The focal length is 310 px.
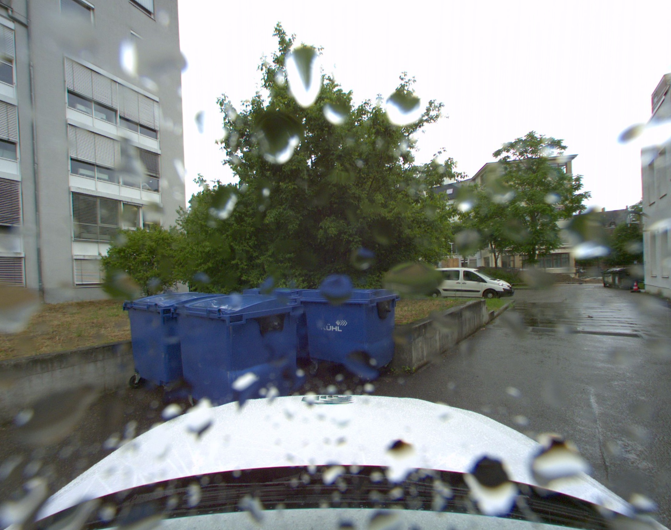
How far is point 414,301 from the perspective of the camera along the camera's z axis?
29.5 feet

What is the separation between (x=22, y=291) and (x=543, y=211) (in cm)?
3561

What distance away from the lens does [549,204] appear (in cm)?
2813

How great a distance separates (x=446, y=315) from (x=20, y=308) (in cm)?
1371

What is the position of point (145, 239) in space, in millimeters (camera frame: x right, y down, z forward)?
(-7752, -1007, 12132)

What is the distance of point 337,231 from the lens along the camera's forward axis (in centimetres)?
768

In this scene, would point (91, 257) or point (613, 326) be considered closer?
point (613, 326)

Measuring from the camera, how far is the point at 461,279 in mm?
17726

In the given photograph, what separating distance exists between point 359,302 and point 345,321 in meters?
0.46

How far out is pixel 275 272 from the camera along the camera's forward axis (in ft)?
26.9

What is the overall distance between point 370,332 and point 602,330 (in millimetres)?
7629

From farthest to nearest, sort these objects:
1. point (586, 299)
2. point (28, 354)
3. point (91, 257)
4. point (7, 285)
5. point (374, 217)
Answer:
point (586, 299), point (91, 257), point (7, 285), point (374, 217), point (28, 354)

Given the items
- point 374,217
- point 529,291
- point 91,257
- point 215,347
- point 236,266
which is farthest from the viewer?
point 529,291

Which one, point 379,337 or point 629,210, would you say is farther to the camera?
point 629,210

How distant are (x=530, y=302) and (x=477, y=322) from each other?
8761 millimetres

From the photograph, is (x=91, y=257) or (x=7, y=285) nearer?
(x=7, y=285)

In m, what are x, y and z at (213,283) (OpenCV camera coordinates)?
(-3.80, 0.58, 9.27)

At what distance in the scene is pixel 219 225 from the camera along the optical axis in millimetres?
8436

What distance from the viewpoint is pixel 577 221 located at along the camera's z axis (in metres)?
54.8

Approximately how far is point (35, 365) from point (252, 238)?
5.68m

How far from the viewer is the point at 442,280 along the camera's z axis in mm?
18319

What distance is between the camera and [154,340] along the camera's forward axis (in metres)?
3.75

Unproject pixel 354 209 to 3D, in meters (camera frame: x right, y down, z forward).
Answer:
(0.47, -1.38, 7.87)
